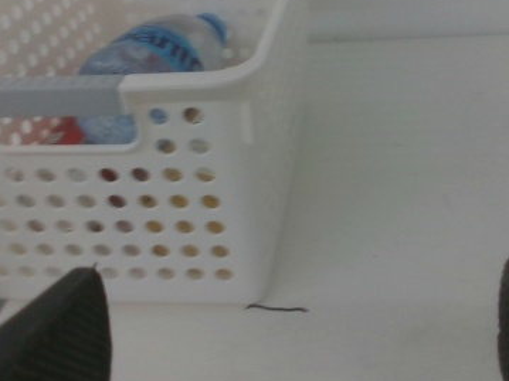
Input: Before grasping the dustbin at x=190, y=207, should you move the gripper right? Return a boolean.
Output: false
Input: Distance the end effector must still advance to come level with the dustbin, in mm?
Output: 163 mm or so.
